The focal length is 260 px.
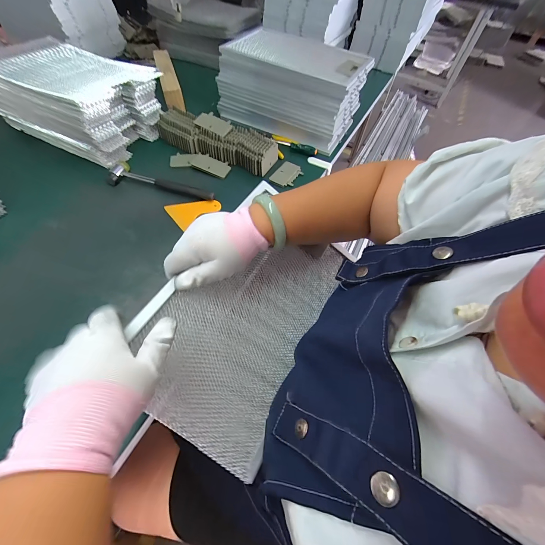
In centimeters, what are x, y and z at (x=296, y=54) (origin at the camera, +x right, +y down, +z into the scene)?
(6.7, -59.5, 71.9)

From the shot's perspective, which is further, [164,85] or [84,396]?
[164,85]

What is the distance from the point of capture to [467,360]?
15.0 cm

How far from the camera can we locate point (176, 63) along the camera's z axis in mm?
977

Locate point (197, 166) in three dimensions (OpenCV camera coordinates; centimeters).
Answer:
(-17.3, -24.5, 60.8)

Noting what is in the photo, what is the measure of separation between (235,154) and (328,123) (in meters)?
0.239

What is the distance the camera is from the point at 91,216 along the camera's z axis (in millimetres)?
525

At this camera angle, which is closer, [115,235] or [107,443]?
[107,443]

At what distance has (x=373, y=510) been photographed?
0.136 meters

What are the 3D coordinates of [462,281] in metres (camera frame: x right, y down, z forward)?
(0.132, 0.006, 0.184)

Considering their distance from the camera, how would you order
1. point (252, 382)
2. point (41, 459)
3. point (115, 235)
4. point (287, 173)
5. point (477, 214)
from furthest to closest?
point (287, 173), point (115, 235), point (252, 382), point (477, 214), point (41, 459)

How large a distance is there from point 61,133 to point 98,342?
59.7 centimetres

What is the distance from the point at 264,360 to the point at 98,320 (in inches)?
7.49

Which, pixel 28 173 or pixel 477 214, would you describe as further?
pixel 28 173

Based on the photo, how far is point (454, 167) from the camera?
0.251 meters

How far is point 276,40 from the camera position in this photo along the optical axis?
71.8 centimetres

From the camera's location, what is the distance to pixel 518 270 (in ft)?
0.537

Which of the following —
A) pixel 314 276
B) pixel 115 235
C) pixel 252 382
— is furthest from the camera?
pixel 115 235

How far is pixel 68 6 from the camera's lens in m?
0.727

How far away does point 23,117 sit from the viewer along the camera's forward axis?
594 millimetres

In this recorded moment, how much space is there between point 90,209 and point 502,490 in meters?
0.663

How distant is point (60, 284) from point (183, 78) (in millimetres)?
922

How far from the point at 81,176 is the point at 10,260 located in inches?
8.81
